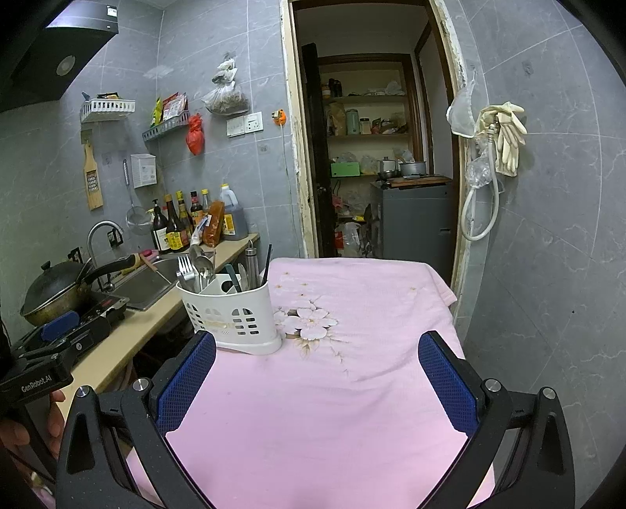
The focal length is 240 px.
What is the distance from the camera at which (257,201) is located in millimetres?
1007

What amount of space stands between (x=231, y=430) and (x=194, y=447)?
0.200ft

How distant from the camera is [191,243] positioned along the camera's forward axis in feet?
3.15

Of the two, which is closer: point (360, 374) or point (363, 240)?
point (360, 374)

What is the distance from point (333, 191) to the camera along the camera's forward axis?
7.127 feet

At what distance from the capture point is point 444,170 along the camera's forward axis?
1436mm

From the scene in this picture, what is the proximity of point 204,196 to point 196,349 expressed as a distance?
108.7 centimetres

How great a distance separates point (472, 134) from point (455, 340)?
2.544ft

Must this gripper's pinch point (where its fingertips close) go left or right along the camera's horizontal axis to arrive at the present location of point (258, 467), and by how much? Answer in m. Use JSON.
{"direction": "left", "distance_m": 0.067}

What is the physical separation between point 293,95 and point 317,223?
59.1cm

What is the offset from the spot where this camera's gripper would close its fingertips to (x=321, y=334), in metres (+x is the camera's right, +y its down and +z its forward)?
(0.010, 0.093, 0.300)

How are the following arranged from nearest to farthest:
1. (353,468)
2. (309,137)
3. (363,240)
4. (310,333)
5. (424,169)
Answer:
(353,468), (310,333), (309,137), (424,169), (363,240)

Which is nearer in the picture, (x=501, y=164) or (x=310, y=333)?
(x=310, y=333)

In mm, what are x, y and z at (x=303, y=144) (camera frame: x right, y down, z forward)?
(-46, -488, 896)

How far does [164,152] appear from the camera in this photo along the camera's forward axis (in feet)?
3.17

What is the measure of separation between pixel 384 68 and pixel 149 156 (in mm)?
2073

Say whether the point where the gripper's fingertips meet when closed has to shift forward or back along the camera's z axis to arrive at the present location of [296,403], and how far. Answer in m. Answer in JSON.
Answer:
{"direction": "forward", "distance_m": 0.165}

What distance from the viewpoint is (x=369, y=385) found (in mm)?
310

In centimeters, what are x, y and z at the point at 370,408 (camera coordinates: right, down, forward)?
(7.4, 19.2, 27.4)

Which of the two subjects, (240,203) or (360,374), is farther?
(240,203)

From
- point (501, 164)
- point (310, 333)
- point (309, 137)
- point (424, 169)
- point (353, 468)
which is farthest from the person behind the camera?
point (424, 169)

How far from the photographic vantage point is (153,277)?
0.86 m

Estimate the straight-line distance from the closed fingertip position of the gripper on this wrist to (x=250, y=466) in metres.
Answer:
0.23

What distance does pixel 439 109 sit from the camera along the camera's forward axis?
1262 mm

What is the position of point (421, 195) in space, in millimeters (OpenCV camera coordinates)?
(590, -382, 1203)

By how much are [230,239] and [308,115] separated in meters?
0.66

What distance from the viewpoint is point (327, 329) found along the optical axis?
1.444 feet
